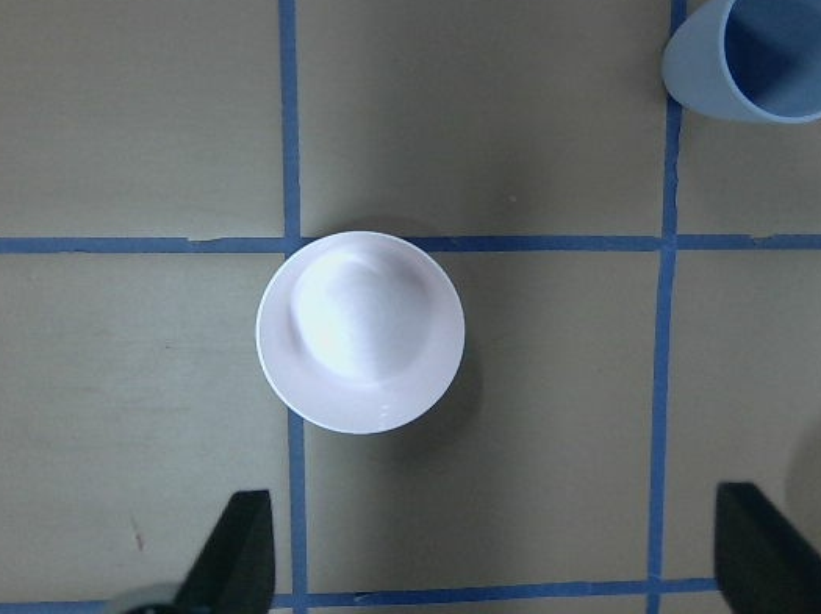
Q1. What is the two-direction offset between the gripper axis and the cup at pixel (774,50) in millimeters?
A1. Right: 182 mm; up: 137 mm.

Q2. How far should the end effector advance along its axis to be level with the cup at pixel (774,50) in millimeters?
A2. Approximately 275 mm.

